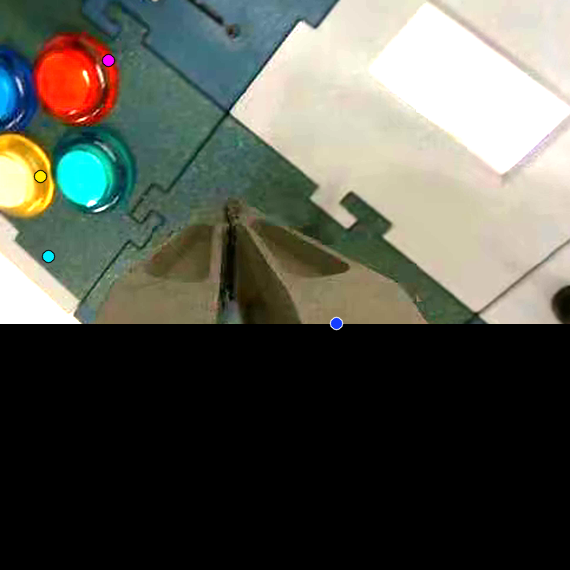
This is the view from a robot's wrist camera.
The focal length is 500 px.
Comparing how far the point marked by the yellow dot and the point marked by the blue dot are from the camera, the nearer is the point marked by the blue dot.
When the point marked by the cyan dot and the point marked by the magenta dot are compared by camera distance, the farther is the point marked by the cyan dot.
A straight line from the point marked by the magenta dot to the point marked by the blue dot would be 12.5 centimetres long.
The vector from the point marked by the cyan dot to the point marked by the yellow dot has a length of 3.5 centimetres.
